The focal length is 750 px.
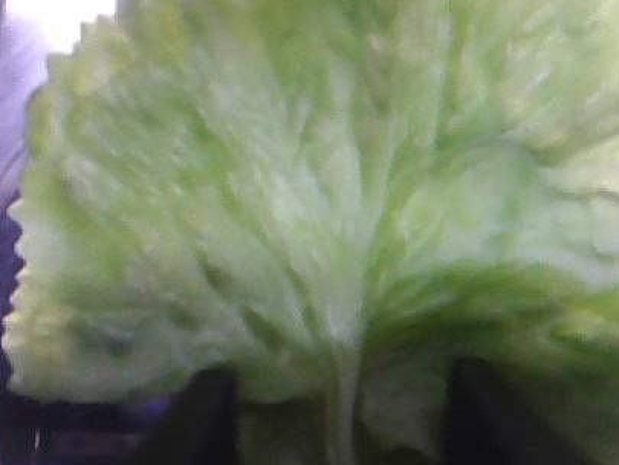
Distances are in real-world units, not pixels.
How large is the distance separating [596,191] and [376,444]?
4.9 cm

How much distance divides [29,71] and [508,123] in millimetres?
79

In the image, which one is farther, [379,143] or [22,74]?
[22,74]

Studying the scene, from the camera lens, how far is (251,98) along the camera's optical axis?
104 mm

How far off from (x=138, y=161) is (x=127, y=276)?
17 mm

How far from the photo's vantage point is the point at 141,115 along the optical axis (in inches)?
4.14

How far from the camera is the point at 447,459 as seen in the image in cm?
11.5

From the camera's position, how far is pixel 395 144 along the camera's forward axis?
106 millimetres

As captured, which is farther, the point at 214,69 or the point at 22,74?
the point at 22,74

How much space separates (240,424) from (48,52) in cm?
6.9

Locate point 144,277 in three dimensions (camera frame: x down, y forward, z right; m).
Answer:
(0.006, 0.110, -0.024)

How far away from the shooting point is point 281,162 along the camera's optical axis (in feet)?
0.35

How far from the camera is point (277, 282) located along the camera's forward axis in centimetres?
10.9

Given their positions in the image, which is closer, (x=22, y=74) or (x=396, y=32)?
(x=396, y=32)

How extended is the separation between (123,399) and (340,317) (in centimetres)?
3.6

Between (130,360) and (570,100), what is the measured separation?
7.4cm

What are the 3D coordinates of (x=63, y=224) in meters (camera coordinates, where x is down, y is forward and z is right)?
(-0.001, 0.109, -0.035)

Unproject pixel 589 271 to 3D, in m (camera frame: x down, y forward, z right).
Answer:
(0.006, 0.108, 0.040)

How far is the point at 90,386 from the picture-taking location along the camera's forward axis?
0.12 meters

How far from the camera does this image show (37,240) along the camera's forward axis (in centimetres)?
11.0

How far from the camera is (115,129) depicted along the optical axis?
0.346 ft
